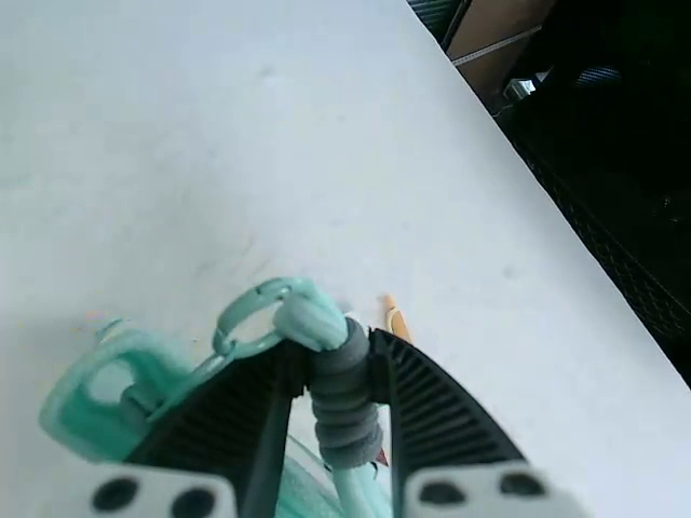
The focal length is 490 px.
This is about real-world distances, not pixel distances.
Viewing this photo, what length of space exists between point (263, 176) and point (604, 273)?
0.309 m

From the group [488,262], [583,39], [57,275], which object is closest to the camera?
[57,275]

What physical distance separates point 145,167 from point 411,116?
22.5 centimetres

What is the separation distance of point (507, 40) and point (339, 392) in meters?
1.278

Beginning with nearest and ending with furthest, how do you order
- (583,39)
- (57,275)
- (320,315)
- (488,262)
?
1. (320,315)
2. (57,275)
3. (488,262)
4. (583,39)

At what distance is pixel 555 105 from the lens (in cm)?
63.0

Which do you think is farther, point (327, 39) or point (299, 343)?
point (327, 39)

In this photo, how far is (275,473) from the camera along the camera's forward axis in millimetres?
98

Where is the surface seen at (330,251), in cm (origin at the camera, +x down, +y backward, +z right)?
(-0.5, -36.0, -1.9)

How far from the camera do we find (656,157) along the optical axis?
51.9 centimetres

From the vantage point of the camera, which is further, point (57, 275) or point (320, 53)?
point (320, 53)

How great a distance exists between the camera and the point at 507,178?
44.1 cm

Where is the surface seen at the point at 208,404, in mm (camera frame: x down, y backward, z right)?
(29, -98, -30)

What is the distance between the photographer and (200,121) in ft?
1.191

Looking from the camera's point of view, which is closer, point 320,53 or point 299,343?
point 299,343

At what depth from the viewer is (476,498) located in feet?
0.237

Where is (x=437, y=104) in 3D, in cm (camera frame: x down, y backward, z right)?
(-14.2, -44.5, 7.4)

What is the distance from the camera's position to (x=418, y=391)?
0.106 metres

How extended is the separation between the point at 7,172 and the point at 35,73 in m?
0.076

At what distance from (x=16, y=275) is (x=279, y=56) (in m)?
0.254

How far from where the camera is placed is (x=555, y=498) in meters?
0.073

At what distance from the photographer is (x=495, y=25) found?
44.35 inches

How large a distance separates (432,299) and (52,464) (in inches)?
10.27
